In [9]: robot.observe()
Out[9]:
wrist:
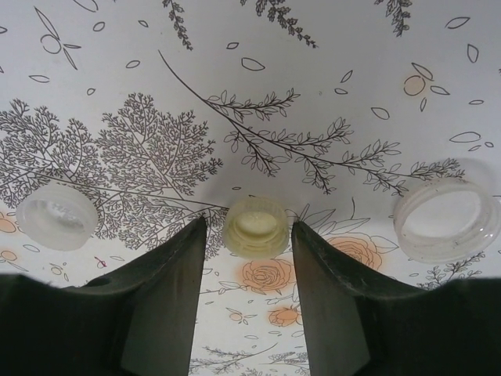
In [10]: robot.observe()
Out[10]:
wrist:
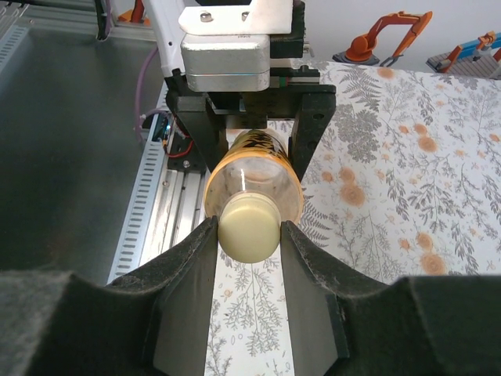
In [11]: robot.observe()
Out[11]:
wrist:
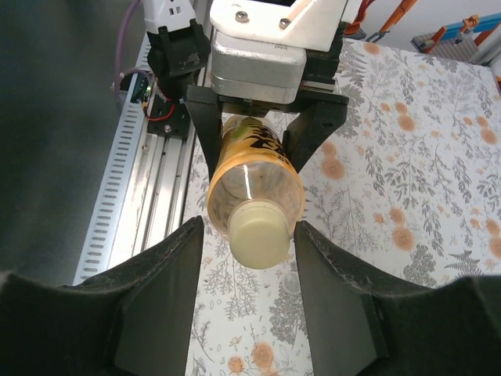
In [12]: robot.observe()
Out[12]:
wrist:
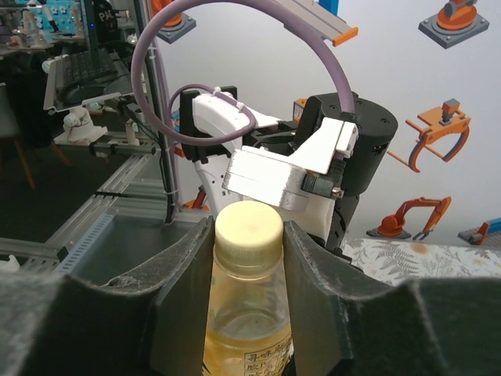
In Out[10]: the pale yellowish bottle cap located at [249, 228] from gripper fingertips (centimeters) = 0.7
